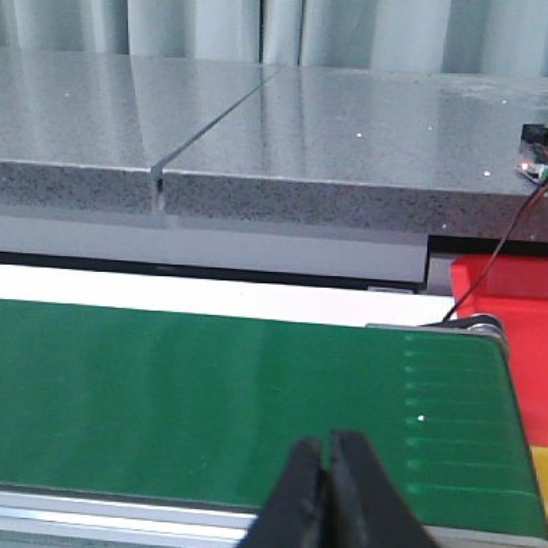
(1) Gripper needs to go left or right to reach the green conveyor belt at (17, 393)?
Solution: Left, judging by the image.
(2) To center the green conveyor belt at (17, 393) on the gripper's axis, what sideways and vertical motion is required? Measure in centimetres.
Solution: It's 14.5 centimetres left and 8.6 centimetres down in the gripper's frame.
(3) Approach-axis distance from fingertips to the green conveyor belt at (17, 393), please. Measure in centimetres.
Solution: 19.3 centimetres in the pointing direction.
